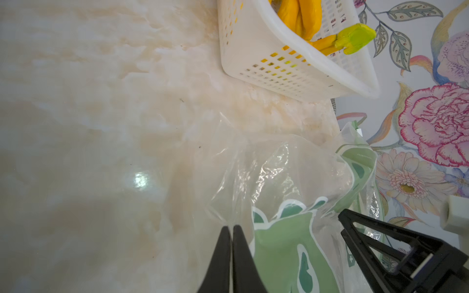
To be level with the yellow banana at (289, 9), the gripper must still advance 295 millimetres.
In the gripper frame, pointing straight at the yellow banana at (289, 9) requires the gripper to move up.
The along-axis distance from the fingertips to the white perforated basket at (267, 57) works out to 124 millimetres.
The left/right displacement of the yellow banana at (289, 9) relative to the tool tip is 100 millimetres right.
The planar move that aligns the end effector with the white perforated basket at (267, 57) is 36 millimetres right and 85 millimetres up.
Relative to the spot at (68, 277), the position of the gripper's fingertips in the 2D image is higher.
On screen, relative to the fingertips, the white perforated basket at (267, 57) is higher.
